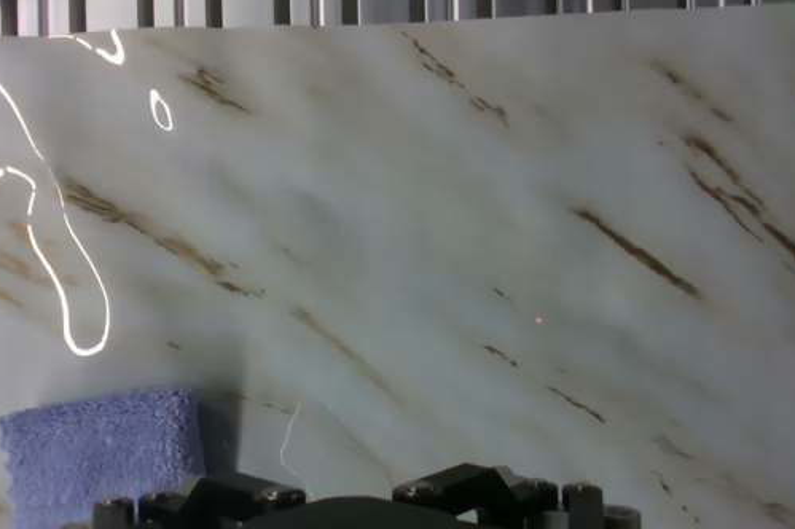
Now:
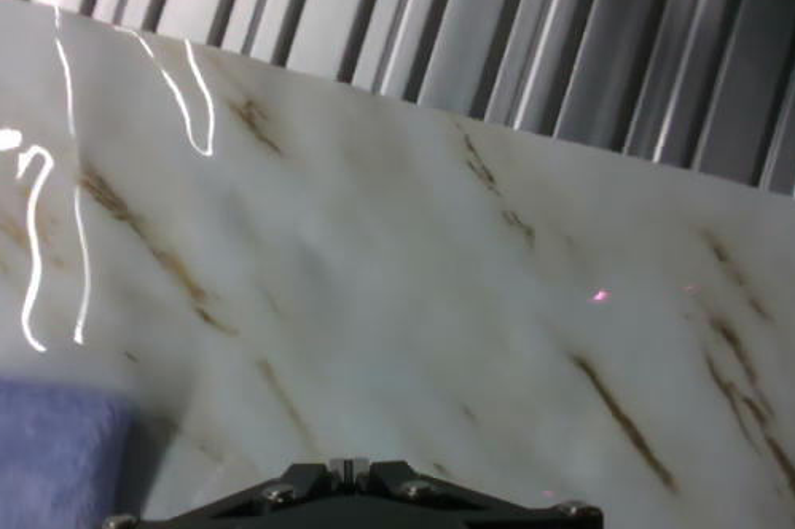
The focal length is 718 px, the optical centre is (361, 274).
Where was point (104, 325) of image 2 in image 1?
[137, 324]
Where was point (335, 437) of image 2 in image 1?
[386, 355]
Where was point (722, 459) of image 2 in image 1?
[730, 257]
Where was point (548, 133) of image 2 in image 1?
[487, 14]
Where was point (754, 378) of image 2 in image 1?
[736, 177]
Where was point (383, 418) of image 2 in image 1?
[423, 323]
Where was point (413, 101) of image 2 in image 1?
[354, 22]
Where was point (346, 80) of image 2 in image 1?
[284, 21]
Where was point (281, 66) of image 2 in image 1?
[218, 26]
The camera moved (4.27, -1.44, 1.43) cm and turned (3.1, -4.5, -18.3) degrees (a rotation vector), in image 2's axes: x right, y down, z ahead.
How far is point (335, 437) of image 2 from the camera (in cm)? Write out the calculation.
Match in image 1: (386, 355)
Lens distortion: small
Corrected for the turn = (386, 355) rotated by (-3.1, 4.5, 18.3) degrees = (409, 407)
Disparity in x = 409 − 335 = 74 px
Pixels from centre = 409 − 361 = 48 px
Depth = (focal length × move right − pixels from centre × move ahead) / disparity = (718 × 4.27 − 48 × 1.43) / 74 = (3065.86 − 68.64) / 74 = 2997.22 / 74 = 40.5 cm
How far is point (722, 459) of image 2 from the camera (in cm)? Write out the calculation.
Match in image 1: (730, 257)
Lens distortion: small
Corrected for the turn = (730, 257) rotated by (-3.1, 4.5, 18.3) degrees = (785, 427)
Disparity in x = 785 − 722 = 63 px
Pixels from centre = 785 − 361 = 424 px
Depth = (focal length × move right − pixels from centre × move ahead) / disparity = (718 × 4.27 − 424 × 1.43) / 63 = (3065.86 − 606.32) / 63 = 2459.54 / 63 = 39.0 cm
